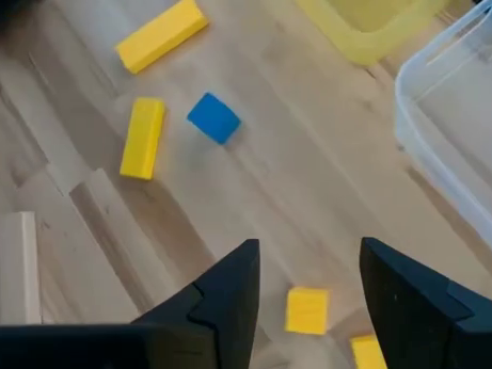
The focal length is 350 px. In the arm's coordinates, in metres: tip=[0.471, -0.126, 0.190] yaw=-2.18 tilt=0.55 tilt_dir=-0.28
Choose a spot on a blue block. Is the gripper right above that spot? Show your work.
Blue block: pixel (212, 116)
Spot straight below the gripper: (339, 250)
Offset right in the image ≈ -0.103 m
Offset up in the image ≈ 0.113 m
Image right, in the arm's axes = (cos(yaw), sin(yaw)) = (cos(-2.18), sin(-2.18)) = (-0.572, -0.820)
Image up, in the arm's axes = (-sin(yaw), cos(yaw)) = (0.820, -0.572)
Move = offset right × image right + offset up × image up = -0.103 × (-0.572, -0.820) + 0.113 × (0.820, -0.572) = (0.152, 0.020) m
New position = tip + move = (0.471, -0.126) + (0.152, 0.020) = (0.623, -0.106) m
Length of the move = √(0.152² + 0.020²) = 0.153 m
Lined up (within 0.02 m)? 0.153 ≥ 0.02, so no
